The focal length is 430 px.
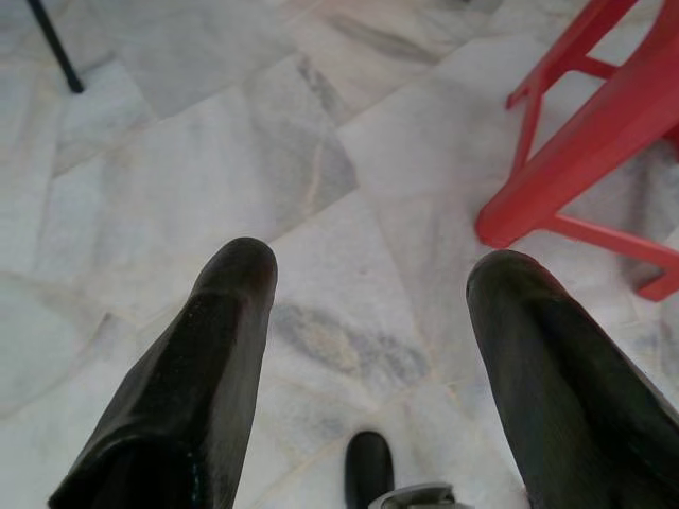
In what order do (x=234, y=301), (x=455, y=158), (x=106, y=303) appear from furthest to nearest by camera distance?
(x=455, y=158)
(x=106, y=303)
(x=234, y=301)

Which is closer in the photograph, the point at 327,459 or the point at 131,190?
the point at 327,459

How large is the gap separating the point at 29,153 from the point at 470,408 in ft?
3.095

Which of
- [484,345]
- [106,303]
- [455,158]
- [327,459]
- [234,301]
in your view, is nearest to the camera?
[234,301]

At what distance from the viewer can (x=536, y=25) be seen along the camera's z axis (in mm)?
940

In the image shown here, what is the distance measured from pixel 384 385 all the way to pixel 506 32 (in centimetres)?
79.1

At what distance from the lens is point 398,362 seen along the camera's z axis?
68.7cm

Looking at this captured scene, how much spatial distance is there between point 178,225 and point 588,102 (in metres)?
0.665

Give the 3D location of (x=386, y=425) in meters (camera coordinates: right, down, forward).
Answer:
(0.067, 0.267, 0.655)

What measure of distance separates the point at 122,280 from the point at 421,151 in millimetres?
599

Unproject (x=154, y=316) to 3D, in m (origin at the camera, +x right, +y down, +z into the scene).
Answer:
(-0.319, 0.110, 0.725)

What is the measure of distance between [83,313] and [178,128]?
1.265 feet

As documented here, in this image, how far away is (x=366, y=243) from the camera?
759 mm

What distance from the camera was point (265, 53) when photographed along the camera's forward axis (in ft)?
2.937

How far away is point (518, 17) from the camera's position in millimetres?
945

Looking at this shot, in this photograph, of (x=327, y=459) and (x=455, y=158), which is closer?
(x=327, y=459)

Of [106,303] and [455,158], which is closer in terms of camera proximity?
[106,303]

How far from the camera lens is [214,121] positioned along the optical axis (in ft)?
2.779

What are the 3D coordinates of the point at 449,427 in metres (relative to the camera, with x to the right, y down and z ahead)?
(0.163, 0.270, 0.654)

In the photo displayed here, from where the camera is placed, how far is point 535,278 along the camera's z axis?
85 mm

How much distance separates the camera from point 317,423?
2.149ft

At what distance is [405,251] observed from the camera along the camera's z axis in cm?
75.4

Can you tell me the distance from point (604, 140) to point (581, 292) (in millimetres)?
338
